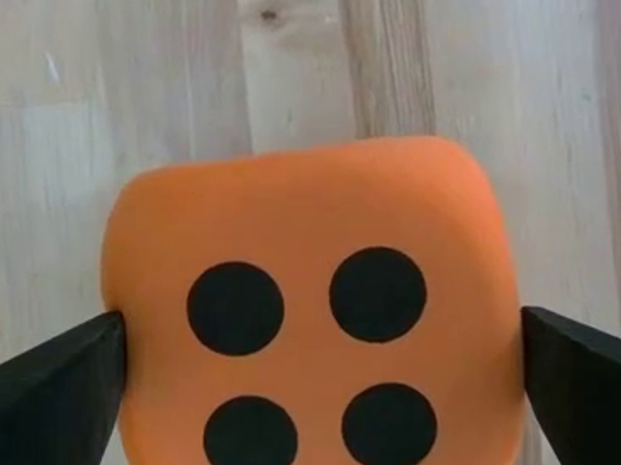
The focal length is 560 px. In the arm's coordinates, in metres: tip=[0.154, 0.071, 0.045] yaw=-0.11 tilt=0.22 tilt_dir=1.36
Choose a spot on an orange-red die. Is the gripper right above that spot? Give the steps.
Orange-red die: at (311, 353)
Spot straight below the gripper: (335, 341)
Error right in the image ≈ -0.006 m
Error up in the image ≈ 0.002 m
Image right, in the arm's axes = (cos(yaw), sin(yaw)) = (cos(-0.11), sin(-0.11)) = (0.994, -0.110)
Image up, in the arm's axes = (-sin(yaw), cos(yaw)) = (0.110, 0.994)
Move = error right × image right + error up × image up = -0.006 × (0.994, -0.110) + 0.002 × (0.110, 0.994) = (-0.006, 0.003) m
Goal = tip + move = (0.154, 0.071) + (-0.006, 0.003) = (0.148, 0.074) m
Distance to move = √((-0.006)² + 0.003²) = 0.007 m
Lined up (within 0.02 m)? 0.007 < 0.02, so yes
